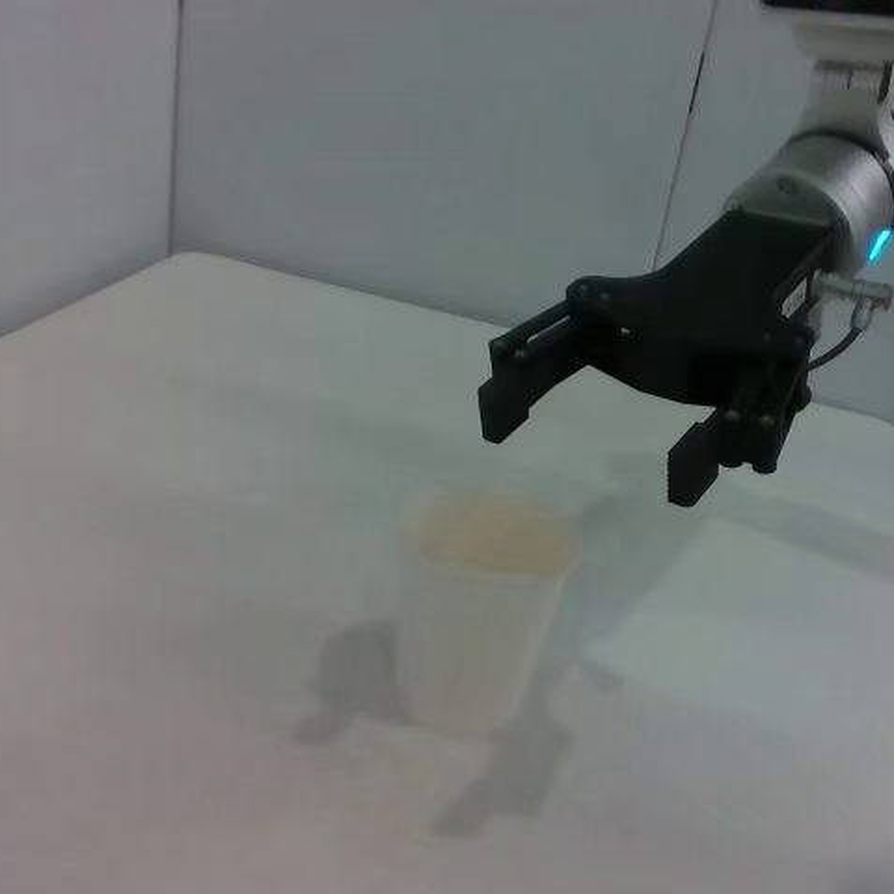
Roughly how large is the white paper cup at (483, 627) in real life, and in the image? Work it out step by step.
Actual span ≈ 9.6 cm
Opposite edges: (476, 734), (494, 492)
Span in the image = √((494 - 476)² + (734 - 492)²) = 243 px
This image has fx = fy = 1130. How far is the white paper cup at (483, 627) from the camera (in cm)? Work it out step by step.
Distance from the camera = focal length × actual span / span in the image = 1130 × 9.6 / 243 = 44.6 cm
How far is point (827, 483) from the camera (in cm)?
75.5
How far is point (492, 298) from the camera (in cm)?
89.7
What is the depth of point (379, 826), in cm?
39.4
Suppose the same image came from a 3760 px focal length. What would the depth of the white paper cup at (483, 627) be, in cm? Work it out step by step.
Distance from the camera = focal length × actual span / span in the image = 3760 × 9.6 / 243 = 148.5 cm
